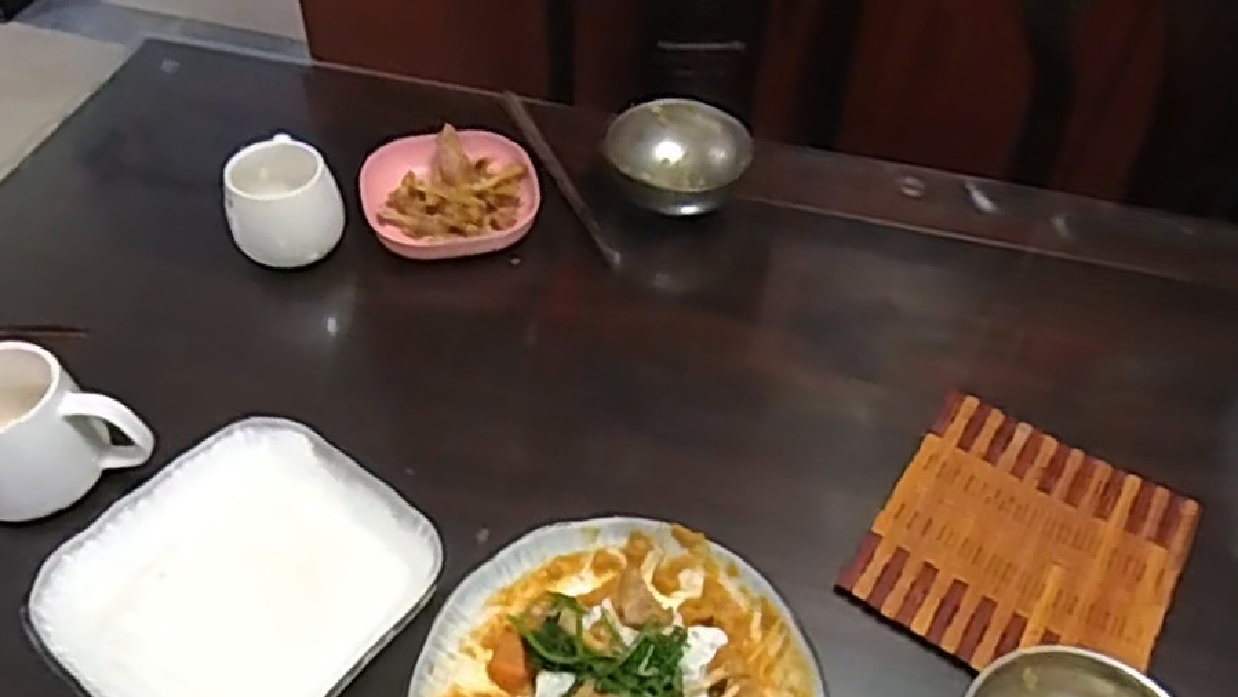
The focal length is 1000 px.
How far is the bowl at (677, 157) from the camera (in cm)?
88.5
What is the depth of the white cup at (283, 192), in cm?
80.6
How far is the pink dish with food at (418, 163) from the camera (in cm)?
86.2
